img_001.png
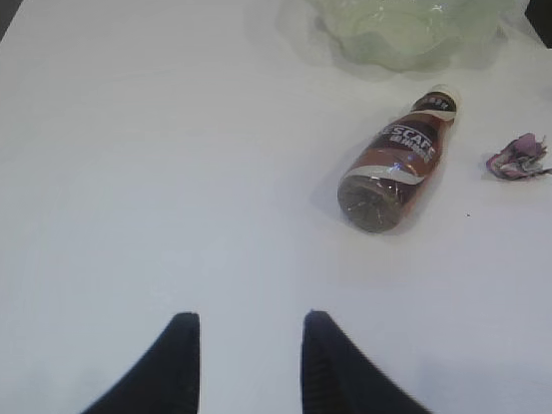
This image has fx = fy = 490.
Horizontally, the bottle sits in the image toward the right.
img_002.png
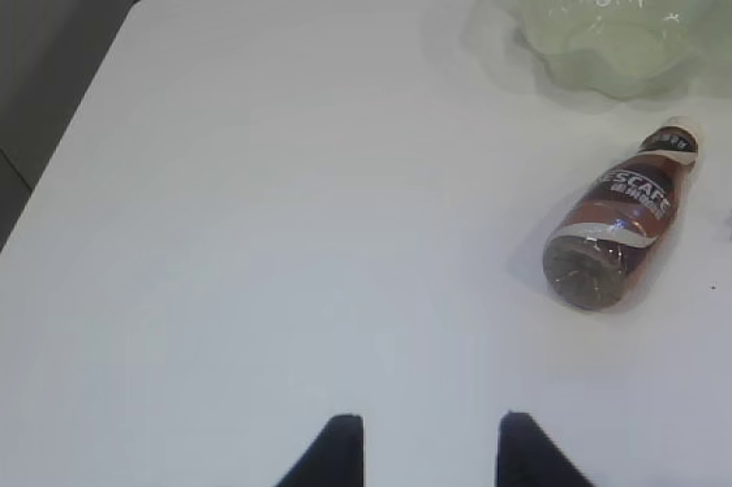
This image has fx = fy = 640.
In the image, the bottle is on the right.
